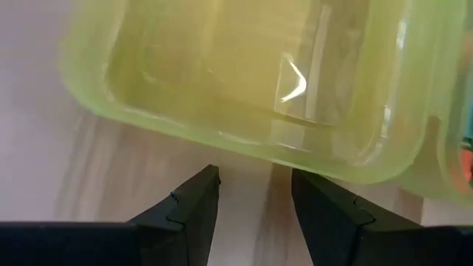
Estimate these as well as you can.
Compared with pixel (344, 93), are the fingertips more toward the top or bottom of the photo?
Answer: Bottom.
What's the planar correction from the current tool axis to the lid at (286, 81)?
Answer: Right 13 mm, then up 40 mm.
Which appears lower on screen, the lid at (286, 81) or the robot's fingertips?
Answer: The robot's fingertips.
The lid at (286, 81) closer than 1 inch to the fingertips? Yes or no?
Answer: No.
